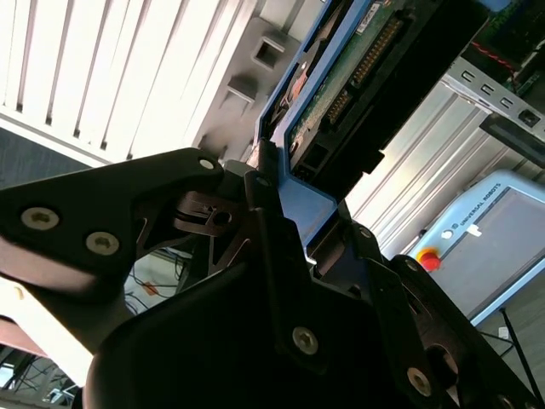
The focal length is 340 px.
The disk near x=358, y=60 lies at roughly 116 millimetres from the camera.
The Euclidean distance from the disk near x=358, y=60 to point x=377, y=145 measures 31 millimetres.
The distance between the lens and point x=377, y=145 is 124 millimetres.
